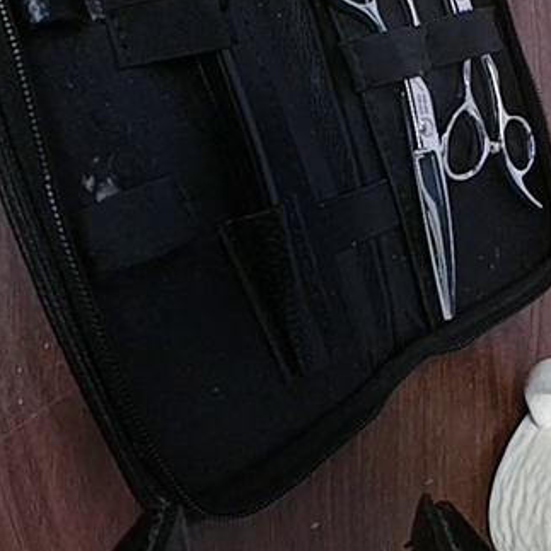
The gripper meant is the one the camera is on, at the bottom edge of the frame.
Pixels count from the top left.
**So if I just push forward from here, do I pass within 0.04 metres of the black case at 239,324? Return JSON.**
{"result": true}

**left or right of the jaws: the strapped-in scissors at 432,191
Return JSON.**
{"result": "right"}

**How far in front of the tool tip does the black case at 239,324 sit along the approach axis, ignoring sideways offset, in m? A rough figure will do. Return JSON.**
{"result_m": 0.08}

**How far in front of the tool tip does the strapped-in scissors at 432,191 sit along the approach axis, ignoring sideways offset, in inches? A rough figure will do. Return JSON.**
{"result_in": 5}

